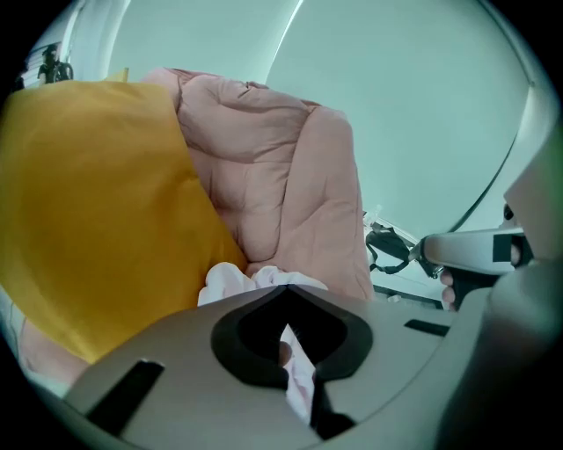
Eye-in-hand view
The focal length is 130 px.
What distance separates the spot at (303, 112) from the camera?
Looks like 0.323 m.
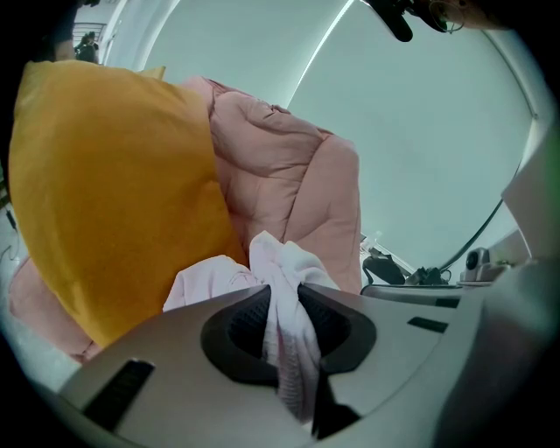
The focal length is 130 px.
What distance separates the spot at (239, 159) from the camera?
Looks like 0.369 m.
